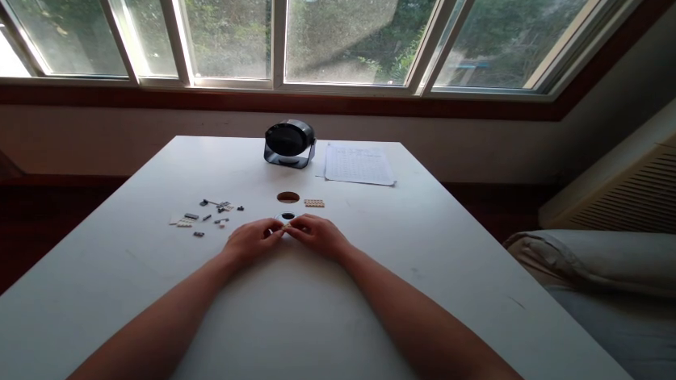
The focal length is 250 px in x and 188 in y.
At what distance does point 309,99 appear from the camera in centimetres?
130.6

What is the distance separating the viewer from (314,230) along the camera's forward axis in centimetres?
49.3

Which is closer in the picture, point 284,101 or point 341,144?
point 341,144

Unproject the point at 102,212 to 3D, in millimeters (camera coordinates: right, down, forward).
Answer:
(-556, 76, 507)

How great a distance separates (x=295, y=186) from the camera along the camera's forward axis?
71.7 centimetres

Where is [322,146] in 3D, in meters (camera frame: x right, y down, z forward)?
(-0.063, -0.225, 0.961)

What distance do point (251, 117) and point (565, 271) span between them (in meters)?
1.630

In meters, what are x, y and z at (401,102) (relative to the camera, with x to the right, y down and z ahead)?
(0.338, -0.642, 1.433)

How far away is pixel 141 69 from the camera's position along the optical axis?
3.449 ft

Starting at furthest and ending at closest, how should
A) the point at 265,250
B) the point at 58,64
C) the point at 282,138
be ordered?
the point at 58,64 → the point at 282,138 → the point at 265,250

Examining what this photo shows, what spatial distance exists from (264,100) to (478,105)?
4.003ft

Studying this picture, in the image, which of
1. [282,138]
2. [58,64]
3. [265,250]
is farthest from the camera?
[58,64]

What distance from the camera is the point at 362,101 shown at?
1.396m

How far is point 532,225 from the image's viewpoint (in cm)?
215.9

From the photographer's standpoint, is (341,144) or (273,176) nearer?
(273,176)

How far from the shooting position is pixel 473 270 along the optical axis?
56.1 centimetres

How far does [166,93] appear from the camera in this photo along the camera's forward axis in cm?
116.1

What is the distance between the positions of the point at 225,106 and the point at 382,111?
0.922 metres

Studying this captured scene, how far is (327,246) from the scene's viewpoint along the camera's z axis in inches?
18.93

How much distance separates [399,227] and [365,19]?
1.176 metres

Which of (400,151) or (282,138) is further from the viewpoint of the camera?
(400,151)

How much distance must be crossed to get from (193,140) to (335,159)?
56.8 centimetres

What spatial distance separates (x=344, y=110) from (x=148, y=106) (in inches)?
45.29
